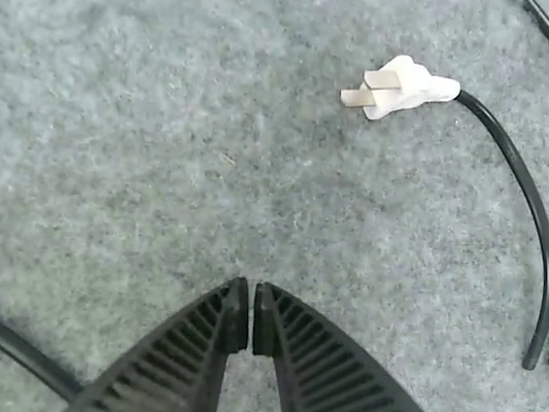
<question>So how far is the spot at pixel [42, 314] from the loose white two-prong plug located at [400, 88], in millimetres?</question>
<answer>131 millimetres</answer>
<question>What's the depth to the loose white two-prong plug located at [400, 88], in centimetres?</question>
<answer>15.9 centimetres</answer>
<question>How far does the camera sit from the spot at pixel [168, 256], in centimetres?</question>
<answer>14.3 centimetres</answer>
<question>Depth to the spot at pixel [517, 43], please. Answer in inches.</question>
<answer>8.2 inches</answer>
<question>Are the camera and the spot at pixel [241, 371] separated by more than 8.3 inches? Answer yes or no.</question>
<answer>No</answer>
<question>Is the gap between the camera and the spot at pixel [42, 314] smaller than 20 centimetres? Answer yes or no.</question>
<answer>Yes</answer>
